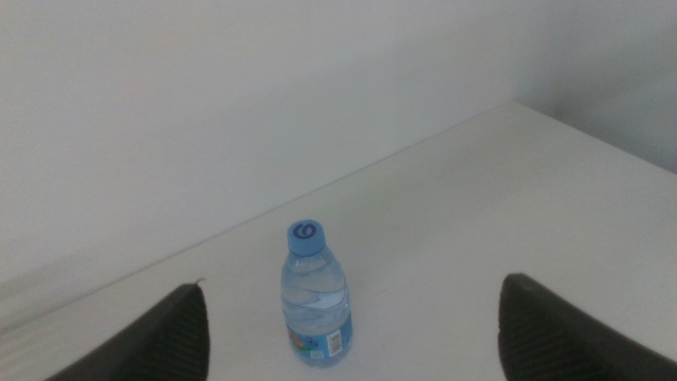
1. Check the distance from my fingertips to the bottle. Roughly is fine.
307 millimetres
